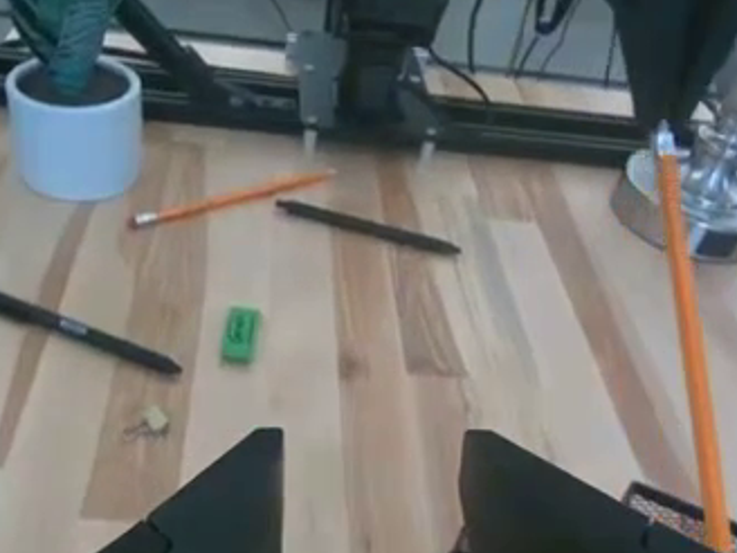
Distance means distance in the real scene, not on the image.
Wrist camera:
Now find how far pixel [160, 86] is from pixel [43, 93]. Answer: ~14.8 centimeters
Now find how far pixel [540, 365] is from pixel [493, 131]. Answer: ~29.6 centimeters
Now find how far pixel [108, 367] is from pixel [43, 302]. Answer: ~7.3 centimeters
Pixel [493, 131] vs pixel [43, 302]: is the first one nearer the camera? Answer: no
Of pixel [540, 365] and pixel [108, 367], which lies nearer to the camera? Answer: pixel [108, 367]
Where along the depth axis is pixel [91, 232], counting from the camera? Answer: ~51.2 centimeters
